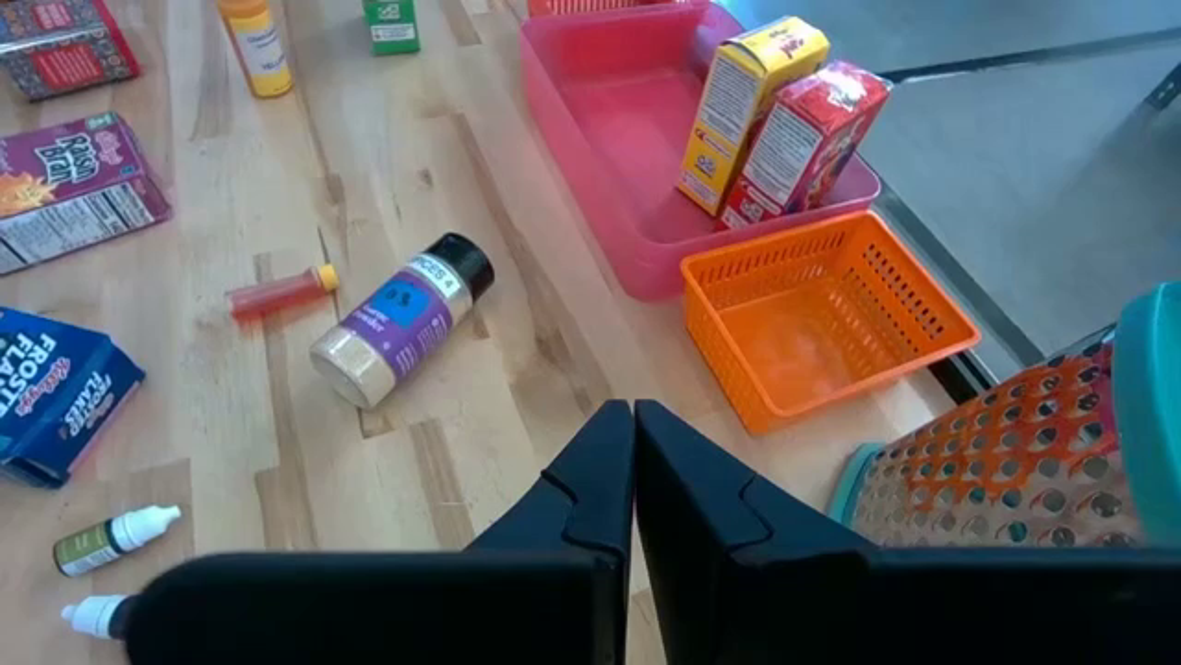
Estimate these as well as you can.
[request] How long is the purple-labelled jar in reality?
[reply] ~11.5 cm
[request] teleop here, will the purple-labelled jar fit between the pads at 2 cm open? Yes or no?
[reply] no
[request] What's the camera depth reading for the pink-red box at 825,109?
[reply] ~34.8 cm
